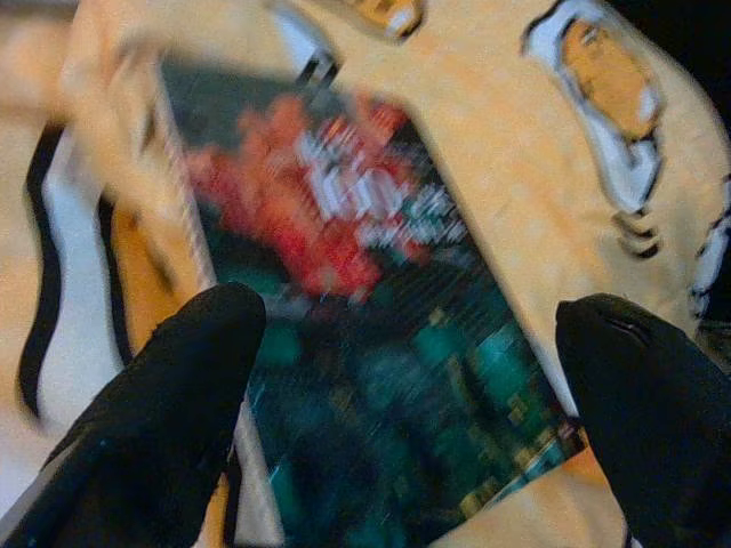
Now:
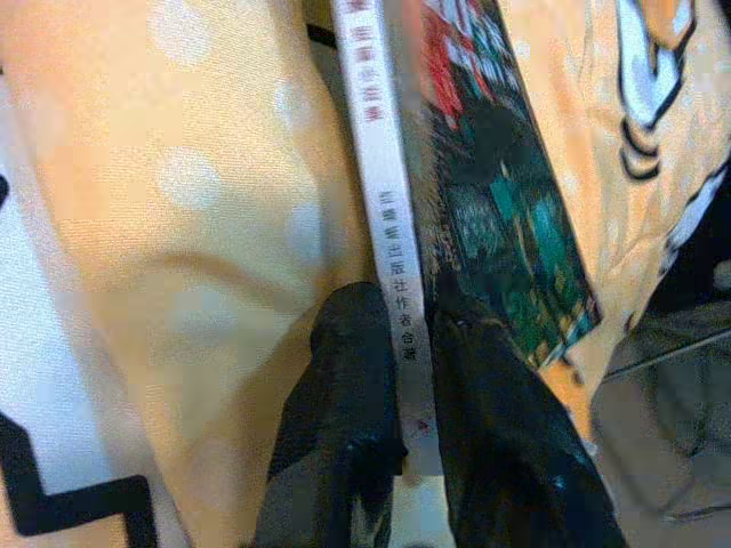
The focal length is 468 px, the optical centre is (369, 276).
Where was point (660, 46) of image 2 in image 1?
[632, 140]
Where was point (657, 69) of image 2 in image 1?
[634, 160]
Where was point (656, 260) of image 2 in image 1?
[682, 313]
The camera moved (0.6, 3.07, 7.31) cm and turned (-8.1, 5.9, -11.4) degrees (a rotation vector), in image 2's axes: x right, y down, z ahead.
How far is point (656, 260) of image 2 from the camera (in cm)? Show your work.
Same point in image 1: (682, 313)
Lens distortion: small
Without the rotation = (682, 313) rotated by (8.1, -5.9, 11.4) degrees = (608, 299)
Disparity in x = 608 - 656 = -48 px
Pixels from centre = 608 - 369 = 239 px
Depth = (focal length · move right - pixels from centre · move ahead) / disparity = (468 · 0.6 - 239 · 7.31) / (-48) = (280.8 - 1747.09) / (-48) = -1466.29 / (-48) = 30.5 cm
